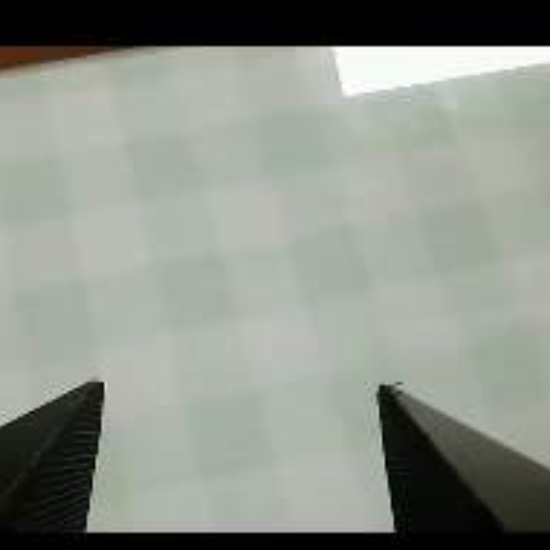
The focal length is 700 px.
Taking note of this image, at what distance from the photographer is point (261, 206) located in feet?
1.30

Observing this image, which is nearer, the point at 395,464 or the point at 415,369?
the point at 395,464

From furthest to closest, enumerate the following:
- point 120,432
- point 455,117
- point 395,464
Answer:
1. point 455,117
2. point 120,432
3. point 395,464

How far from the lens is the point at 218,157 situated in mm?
403

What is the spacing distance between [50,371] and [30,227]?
0.271 ft

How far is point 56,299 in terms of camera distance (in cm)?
36.8

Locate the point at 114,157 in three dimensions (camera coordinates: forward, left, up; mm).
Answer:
(397, 92, 67)

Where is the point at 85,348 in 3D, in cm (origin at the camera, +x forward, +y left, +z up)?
(36.1, 9.9, -3.9)

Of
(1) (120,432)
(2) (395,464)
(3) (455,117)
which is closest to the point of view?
(2) (395,464)

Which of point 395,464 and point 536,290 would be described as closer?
point 395,464

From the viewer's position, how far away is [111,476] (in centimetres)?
34.0

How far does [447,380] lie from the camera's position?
0.37m

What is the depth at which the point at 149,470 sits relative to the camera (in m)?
0.34

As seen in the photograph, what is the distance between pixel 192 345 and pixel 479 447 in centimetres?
28.2

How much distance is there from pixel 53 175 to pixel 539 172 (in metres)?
0.28

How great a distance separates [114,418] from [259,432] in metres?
0.07

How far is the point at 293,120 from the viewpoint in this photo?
0.41 m

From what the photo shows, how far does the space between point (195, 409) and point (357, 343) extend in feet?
0.31

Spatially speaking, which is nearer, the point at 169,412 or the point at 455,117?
the point at 169,412

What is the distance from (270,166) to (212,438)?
0.520 ft

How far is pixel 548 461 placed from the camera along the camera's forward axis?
36.3cm

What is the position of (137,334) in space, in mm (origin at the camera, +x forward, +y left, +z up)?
(366, 73, -31)

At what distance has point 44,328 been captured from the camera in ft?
1.19
